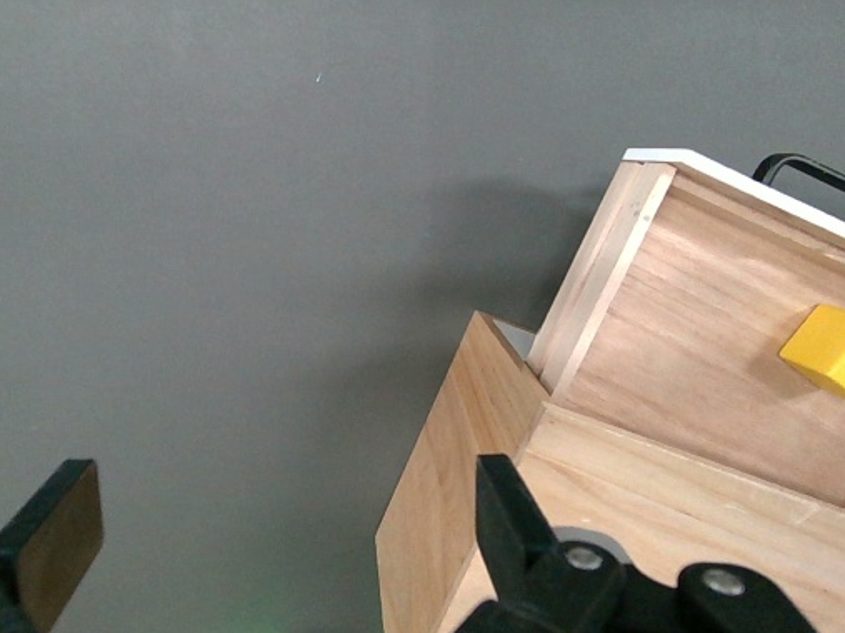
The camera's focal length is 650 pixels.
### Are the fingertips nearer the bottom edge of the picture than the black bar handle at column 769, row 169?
Yes.

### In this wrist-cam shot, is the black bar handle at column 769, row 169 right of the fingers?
Yes.

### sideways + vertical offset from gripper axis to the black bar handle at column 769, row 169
Shift 0.299 m to the right and 0.096 m up.

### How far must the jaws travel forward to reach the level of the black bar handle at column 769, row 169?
The black bar handle at column 769, row 169: 0.269 m.

